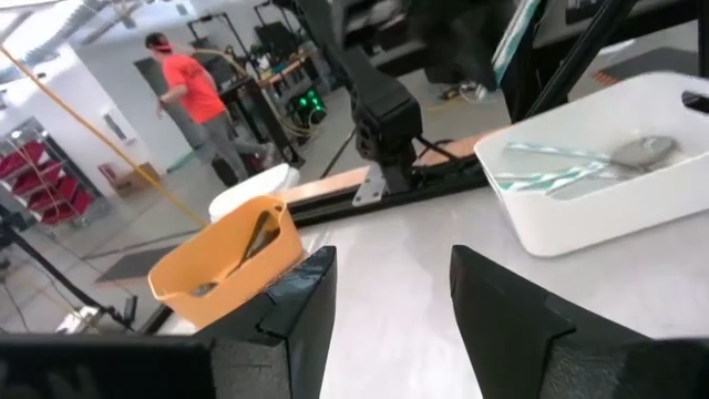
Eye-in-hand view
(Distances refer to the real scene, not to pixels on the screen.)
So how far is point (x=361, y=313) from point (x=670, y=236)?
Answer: About 28 cm, straight-line.
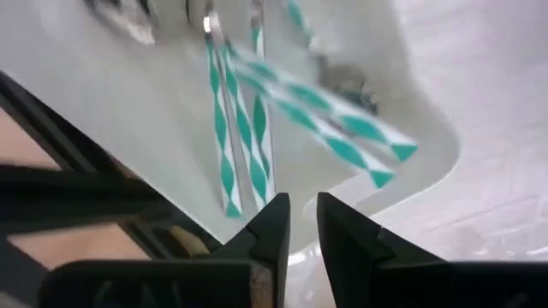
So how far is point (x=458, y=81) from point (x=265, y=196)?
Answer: About 17 cm, straight-line.
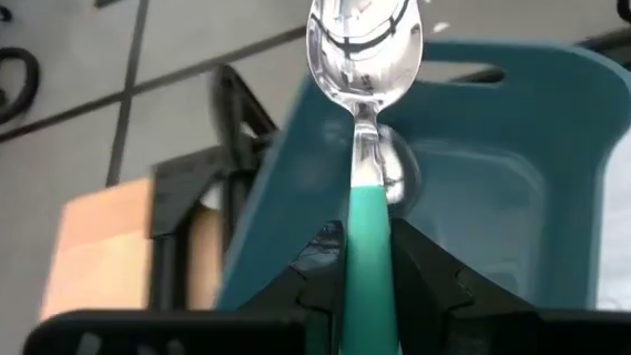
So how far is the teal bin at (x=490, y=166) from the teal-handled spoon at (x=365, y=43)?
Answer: About 13 cm, straight-line.
